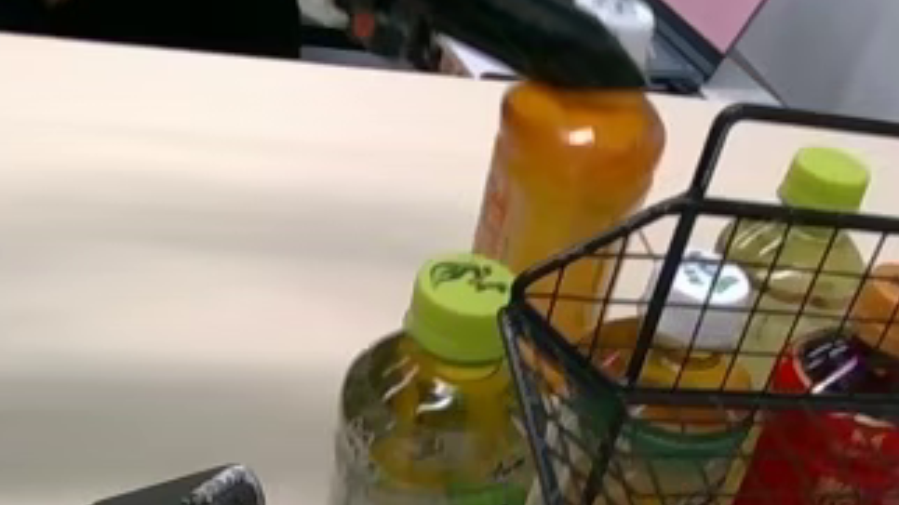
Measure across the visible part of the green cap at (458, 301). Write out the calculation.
Real size ~ 2.9 cm
Edge pixels: (450, 361), (465, 256)
Apparent size = sqrt((465 - 450)**2 + (361 - 256)**2) = 106 px
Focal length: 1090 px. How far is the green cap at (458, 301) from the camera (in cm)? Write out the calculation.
Distance from the camera = focal length * real size / apparent size = 1090 * 2.9 / 106 = 29.8 cm
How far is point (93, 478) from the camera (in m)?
0.405
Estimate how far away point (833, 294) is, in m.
0.337
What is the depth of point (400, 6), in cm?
34.2
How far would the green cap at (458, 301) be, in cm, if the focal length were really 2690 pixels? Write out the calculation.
Distance from the camera = focal length * real size / apparent size = 2690 * 2.9 / 106 = 73.6 cm
